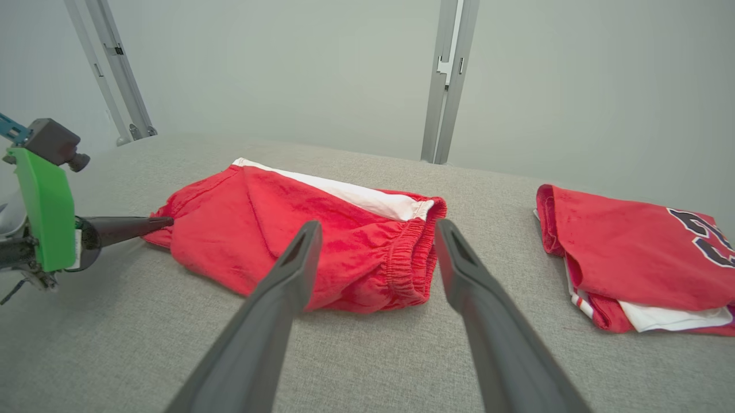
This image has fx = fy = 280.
Estimate the distance between the camera and pixel (238, 248). I need it in inches. Format: JSON

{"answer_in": 10.4}

Of pixel (238, 155) and the garment at (240, 229), which has the smaller depth? Format: JSON

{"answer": "garment at (240, 229)"}

please estimate depth for the jersey at (631, 252)
I need it in inches. Format: JSON

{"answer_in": 10.5}

How far is pixel (221, 89) from where the picture was taken? I need it in inches. Format: JSON

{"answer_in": 33.6}

I want to know how far pixel (221, 89) is from the garment at (240, 229). I need it in inches. Format: JSON

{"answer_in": 29.6}

Is it the case that pixel (167, 40) lies farther from the camera than pixel (577, 16)? Format: JSON

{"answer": true}

